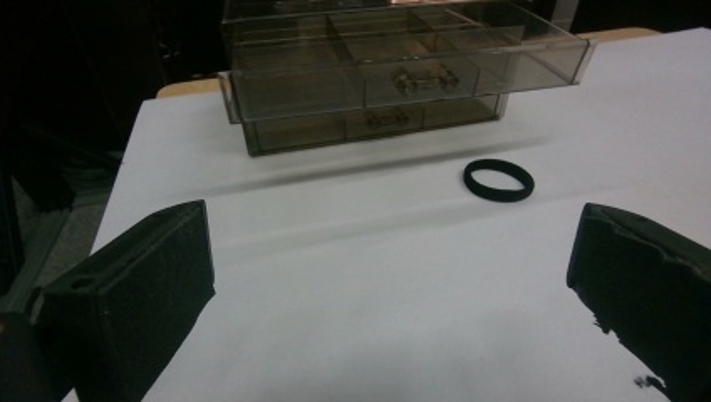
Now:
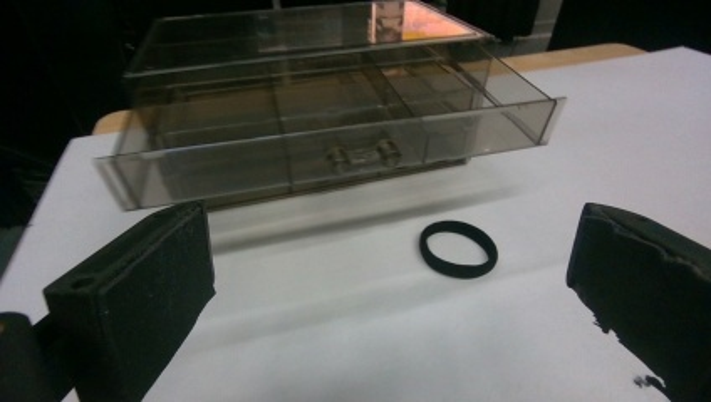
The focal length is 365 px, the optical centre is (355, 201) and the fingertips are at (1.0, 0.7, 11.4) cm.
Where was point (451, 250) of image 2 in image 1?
[492, 180]
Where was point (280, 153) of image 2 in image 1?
[358, 80]
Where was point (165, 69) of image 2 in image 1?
[254, 17]
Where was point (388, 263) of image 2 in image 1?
[435, 191]
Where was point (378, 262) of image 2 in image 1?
[427, 189]
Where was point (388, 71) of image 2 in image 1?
[436, 27]
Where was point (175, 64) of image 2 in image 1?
[260, 16]
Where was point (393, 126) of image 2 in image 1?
[450, 59]
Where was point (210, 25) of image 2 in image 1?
out of view
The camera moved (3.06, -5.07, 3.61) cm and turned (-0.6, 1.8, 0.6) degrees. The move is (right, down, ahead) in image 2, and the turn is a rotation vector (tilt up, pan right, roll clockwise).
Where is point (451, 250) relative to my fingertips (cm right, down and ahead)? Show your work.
In image 1: (492, 180)
Lens distortion: small
Without the rotation = (492, 180) rotated by (0.6, -1.8, -0.6) degrees = (479, 175)
Shift in y = 175 - 250 = -75 px
Pixels from centre = 175 - 201 = -26 px
Depth = (focal length × move down - pixels from centre × move ahead) / shift = (365 × (-5.07) - (-26) × 3.61) / (-75) = (-1850.55 - (-93.86)) / (-75) = -1756.69 / (-75) = 23.4 cm
Right of the camera = (x - centre x) × depth / focal length = (451 - 355) × 23.4 / 365 = 6.2 cm
Down from the camera = (y - centre y) × depth / focal length = (250 - 201) × 23.4 / 365 = 3.1 cm
From the fingertips = (right, down, depth) - fingertips = (6.2, 3.1, 23.4) - (1.0, 0.7, 11.4) = (5.2, 2.4, 12.0) cm
Would closing now pinch that exact spot? no
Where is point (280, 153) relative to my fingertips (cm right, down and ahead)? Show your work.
In image 1: (358, 80)
Lens distortion: small
Without the rotation = (358, 80) rotated by (0.6, -1.8, -0.6) degrees = (345, 76)
Shift in y = 76 - 153 = -77 px
Pixels from centre = 76 - 201 = -125 px
Depth = (focal length × move down - pixels from centre × move ahead) / shift = (365 × (-5.07) - (-125) × 3.61) / (-77) = (-1850.55 - (-451.25)) / (-77) = -1399.3 / (-77) = 18.2 cm
Right of the camera = (x - centre x) × depth / focal length = (280 - 355) × 18.2 / 365 = -3.7 cm
Down from the camera = (y - centre y) × depth / focal length = (153 - 201) × 18.2 / 365 = -2.4 cm
From the fingertips = (right, down, depth) - fingertips = (-3.7, -2.4, 18.2) - (1.0, 0.7, 11.4) = (-4.7, -3.1, 6.8) cm
Would closing now pinch that exact spot? no
